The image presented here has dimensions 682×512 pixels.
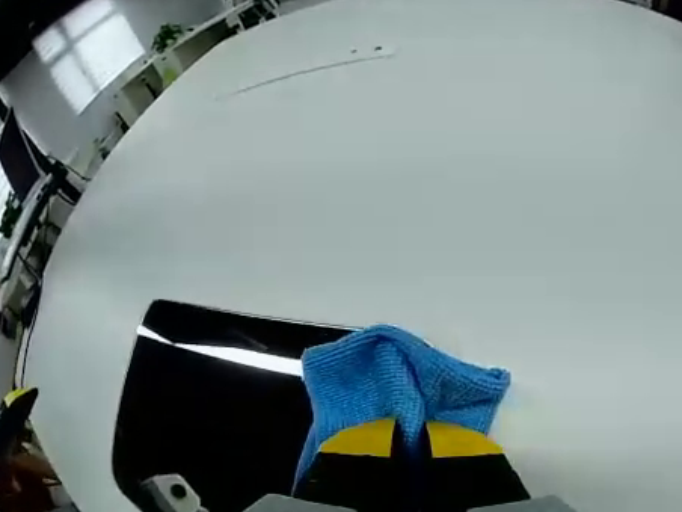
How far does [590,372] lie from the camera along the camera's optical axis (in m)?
0.10

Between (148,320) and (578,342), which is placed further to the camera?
(148,320)

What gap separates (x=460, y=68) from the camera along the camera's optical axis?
0.27 m

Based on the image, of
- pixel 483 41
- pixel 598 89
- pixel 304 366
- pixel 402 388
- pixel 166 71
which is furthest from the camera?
pixel 166 71

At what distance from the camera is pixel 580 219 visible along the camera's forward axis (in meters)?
0.15

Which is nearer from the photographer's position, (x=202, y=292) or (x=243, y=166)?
(x=202, y=292)

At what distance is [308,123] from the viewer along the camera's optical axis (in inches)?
11.28

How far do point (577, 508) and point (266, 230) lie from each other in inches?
9.72

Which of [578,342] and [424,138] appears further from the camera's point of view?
[424,138]

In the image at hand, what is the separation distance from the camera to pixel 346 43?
40.0 cm

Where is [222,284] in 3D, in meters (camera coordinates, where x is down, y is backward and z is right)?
(0.018, -0.210, -0.083)

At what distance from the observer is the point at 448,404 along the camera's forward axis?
0.10m

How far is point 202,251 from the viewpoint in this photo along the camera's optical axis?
237 millimetres

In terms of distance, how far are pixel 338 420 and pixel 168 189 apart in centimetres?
32.4

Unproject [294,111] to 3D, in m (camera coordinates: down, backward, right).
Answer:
(-0.154, -0.312, -0.053)

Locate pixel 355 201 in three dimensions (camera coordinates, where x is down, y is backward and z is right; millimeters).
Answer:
(-36, -207, 9)

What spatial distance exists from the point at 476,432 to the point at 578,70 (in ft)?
1.19

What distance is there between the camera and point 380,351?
0.11m

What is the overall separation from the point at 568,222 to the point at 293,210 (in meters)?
0.18

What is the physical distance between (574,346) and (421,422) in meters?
0.09

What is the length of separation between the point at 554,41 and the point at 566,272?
0.36 meters

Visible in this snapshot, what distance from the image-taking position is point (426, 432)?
0.09 meters

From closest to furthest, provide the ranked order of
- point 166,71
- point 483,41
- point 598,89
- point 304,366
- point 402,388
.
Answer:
point 402,388
point 304,366
point 598,89
point 483,41
point 166,71
